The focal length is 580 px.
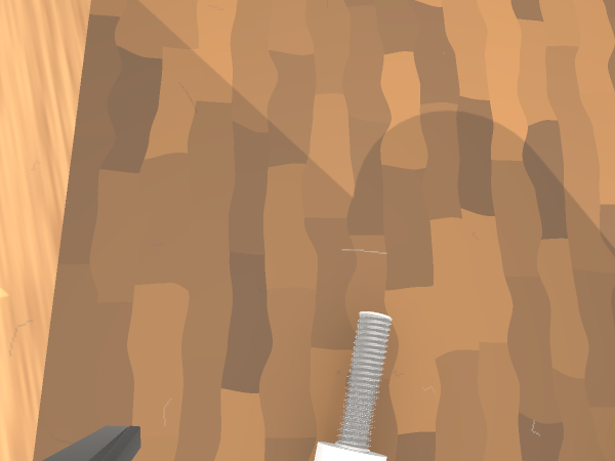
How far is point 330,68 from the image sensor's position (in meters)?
0.24

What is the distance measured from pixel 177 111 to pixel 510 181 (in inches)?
5.36

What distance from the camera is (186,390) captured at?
0.652 feet

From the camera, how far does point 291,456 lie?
0.644 ft

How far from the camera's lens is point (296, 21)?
0.24m

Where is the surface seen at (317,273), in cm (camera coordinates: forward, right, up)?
(21.4, 0.4, -1.6)

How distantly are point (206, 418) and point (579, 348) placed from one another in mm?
140

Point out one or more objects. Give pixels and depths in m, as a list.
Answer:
- bolt (353, 454): 0.177 m

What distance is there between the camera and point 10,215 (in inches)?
8.22

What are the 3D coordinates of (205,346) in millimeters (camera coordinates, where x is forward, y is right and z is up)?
(203, -36, -41)

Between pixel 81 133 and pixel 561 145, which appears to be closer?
pixel 81 133

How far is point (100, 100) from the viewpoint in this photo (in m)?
0.22

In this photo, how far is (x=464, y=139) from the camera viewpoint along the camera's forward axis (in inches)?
9.27

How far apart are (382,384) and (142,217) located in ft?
0.35

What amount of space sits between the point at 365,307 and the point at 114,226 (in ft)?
0.32

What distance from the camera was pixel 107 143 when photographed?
21.9 cm
